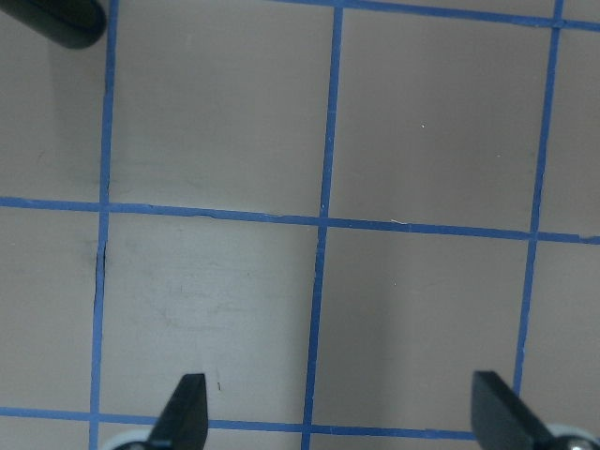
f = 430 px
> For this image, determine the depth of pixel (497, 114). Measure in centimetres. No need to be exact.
49 cm.
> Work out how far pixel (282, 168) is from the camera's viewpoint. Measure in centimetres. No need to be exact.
48 cm.
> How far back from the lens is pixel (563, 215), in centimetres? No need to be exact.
50 cm.
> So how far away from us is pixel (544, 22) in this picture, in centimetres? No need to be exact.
48 cm.
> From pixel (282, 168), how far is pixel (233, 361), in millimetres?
225 mm.
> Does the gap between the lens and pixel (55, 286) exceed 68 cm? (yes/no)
No.
